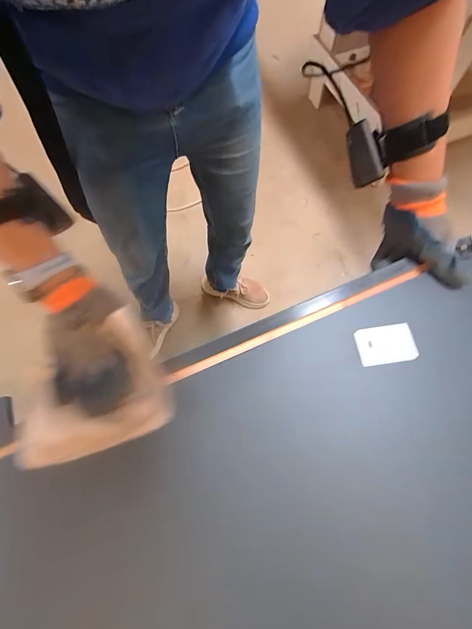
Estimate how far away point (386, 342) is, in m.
0.33
